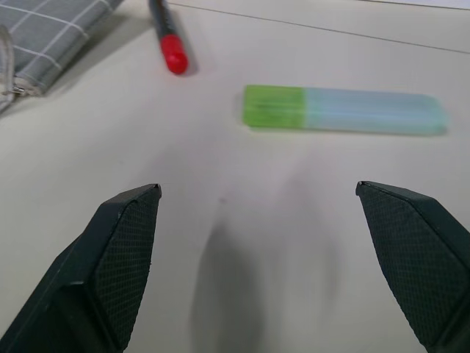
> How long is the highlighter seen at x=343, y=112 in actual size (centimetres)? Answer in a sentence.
Tip to tip, the highlighter seen at x=343, y=112 measures about 11.9 centimeters.
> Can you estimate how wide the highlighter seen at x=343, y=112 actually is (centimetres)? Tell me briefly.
Width-wise, the highlighter seen at x=343, y=112 comes in at 2.5 centimeters.
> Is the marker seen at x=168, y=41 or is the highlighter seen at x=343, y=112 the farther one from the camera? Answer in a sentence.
Of the marker seen at x=168, y=41 and the highlighter seen at x=343, y=112, the one with the larger depth is the marker.
